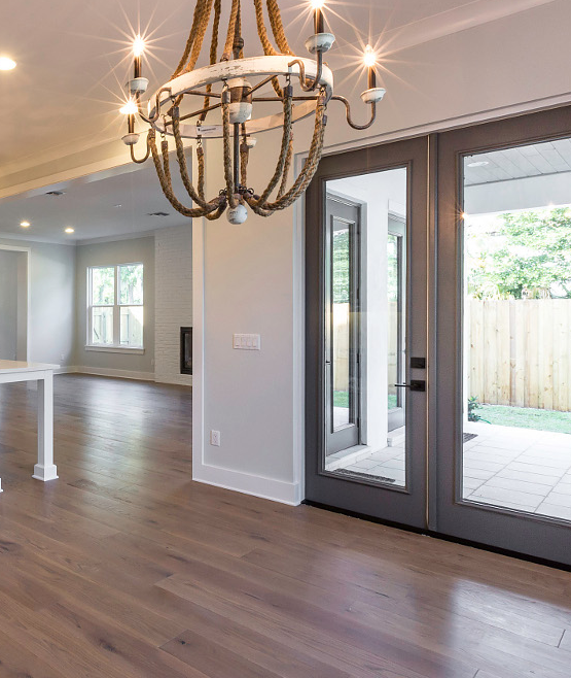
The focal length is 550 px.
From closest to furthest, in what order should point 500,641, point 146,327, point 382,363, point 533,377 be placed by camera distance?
point 500,641, point 533,377, point 382,363, point 146,327

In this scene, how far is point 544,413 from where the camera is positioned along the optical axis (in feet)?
8.98

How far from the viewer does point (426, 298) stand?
3.02 meters

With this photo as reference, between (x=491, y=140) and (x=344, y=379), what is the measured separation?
63.7 inches

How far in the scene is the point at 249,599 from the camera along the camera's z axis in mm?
2391

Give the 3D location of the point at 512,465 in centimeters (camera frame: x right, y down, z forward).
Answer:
(117, 65, 283)

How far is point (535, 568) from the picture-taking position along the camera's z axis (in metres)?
2.65

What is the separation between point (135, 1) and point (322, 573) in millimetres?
2909

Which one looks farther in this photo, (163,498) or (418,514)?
(163,498)

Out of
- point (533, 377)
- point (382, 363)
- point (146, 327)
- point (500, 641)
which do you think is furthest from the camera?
point (146, 327)

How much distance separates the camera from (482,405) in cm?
293

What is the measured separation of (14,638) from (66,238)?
10291 millimetres

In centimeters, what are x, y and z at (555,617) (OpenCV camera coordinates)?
(109, 112, 222)

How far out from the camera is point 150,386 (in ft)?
31.2

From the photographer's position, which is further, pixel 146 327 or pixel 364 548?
pixel 146 327

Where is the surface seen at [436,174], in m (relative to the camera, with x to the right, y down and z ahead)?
(0.83, -0.90, 2.98)

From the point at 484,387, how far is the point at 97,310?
32.9 feet

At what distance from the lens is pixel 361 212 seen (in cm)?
339

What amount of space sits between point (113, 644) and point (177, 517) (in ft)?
4.27

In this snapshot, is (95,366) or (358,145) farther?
(95,366)

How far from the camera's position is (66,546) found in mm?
2951

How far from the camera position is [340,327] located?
11.4ft

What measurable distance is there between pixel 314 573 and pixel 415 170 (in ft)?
7.12
